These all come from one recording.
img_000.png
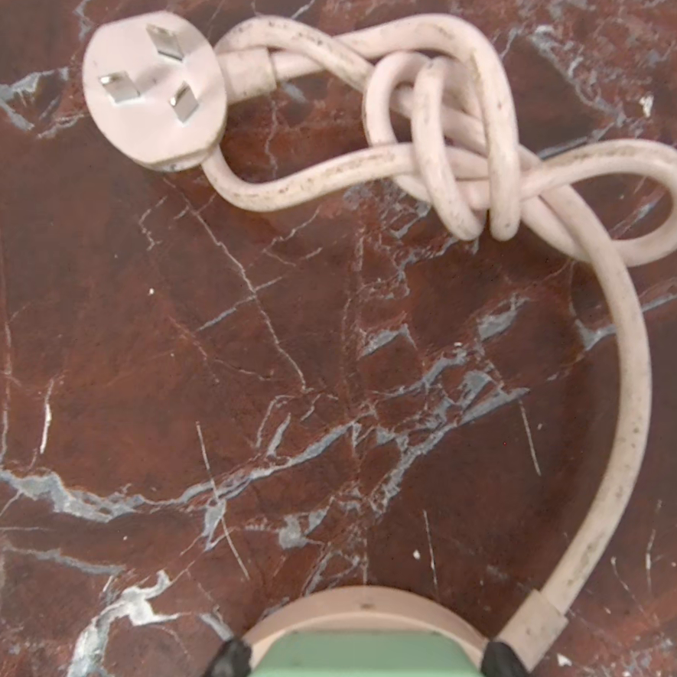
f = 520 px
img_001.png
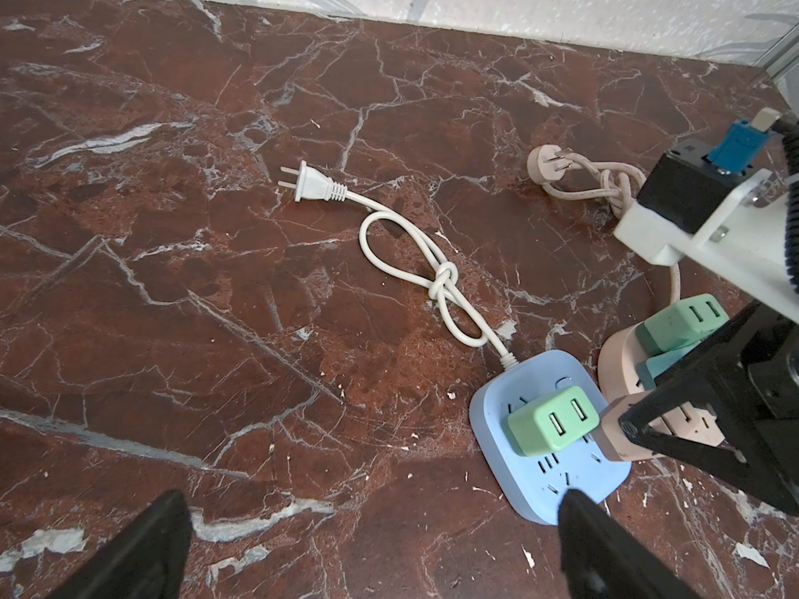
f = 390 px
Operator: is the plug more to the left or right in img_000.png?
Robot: Left.
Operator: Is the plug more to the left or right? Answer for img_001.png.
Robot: Right.
